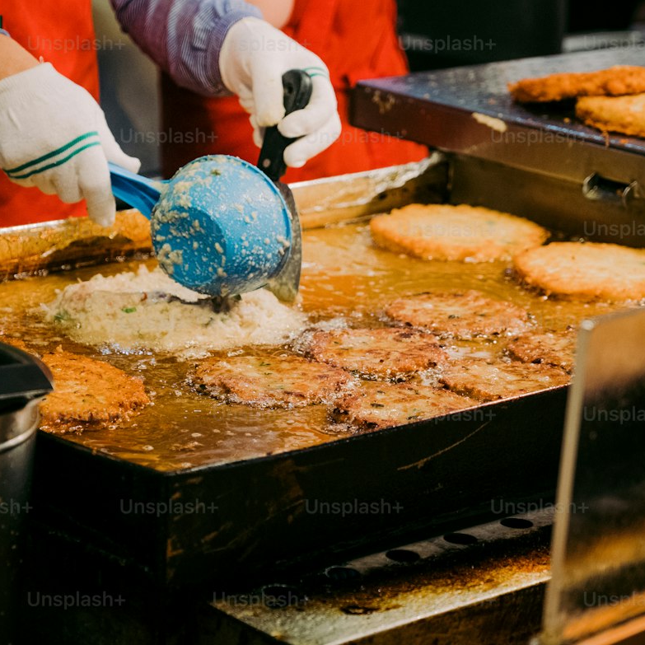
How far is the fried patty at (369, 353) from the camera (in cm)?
202.1
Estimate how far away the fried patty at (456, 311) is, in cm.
221.3
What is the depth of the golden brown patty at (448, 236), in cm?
259.4
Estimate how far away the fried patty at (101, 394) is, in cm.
176.8
